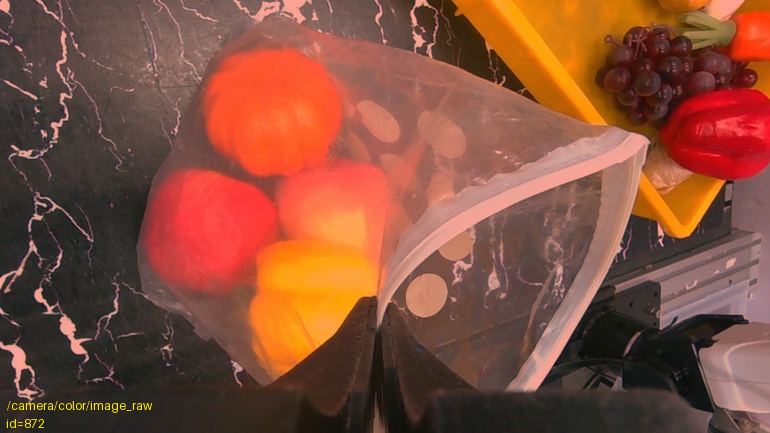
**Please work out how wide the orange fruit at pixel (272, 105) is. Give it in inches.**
~3.2 in

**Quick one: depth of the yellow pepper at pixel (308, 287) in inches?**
~9.2 in

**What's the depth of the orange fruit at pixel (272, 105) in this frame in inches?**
~10.0 in

